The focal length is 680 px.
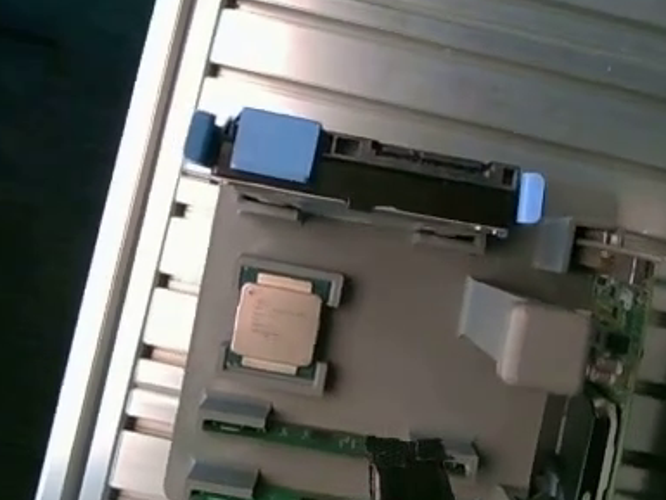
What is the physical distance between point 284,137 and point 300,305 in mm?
155

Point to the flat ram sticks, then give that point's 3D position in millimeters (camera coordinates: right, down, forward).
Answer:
(322,436), at (-5, 97, 365)

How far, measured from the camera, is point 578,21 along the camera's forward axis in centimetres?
37.6

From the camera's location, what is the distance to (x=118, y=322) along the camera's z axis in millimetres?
394

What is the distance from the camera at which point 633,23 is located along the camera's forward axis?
375 millimetres

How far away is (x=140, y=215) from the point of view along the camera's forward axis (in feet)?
1.282

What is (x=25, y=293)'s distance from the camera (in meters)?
1.269

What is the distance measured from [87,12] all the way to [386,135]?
3.487 feet

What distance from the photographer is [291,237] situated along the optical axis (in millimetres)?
375

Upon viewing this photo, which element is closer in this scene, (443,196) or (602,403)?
(443,196)

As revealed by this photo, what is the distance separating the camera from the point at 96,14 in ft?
4.100

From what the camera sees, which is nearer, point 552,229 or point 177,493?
point 552,229

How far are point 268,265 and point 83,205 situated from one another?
0.992 m

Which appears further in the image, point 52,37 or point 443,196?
point 52,37

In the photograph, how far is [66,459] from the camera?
389 mm

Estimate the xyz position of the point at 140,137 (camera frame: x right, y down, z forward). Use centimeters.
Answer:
(-10.7, -6.3, 38.3)

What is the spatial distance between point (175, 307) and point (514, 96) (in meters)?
0.224

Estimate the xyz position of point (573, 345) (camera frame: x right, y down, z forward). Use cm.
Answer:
(8.3, 3.3, 23.3)
